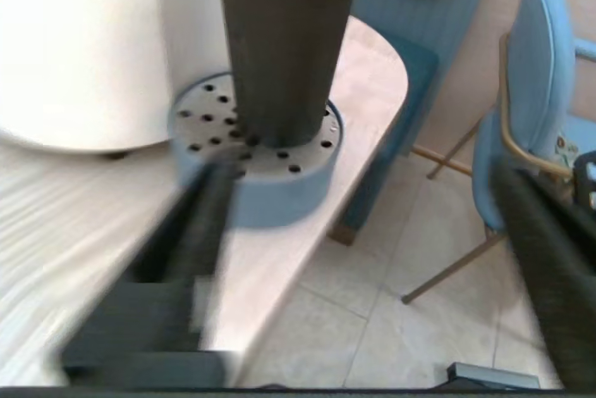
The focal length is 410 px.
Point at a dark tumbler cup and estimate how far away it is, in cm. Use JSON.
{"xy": [293, 41], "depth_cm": 22.2}
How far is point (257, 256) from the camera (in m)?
0.29
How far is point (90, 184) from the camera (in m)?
0.31
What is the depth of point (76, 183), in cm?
30.8
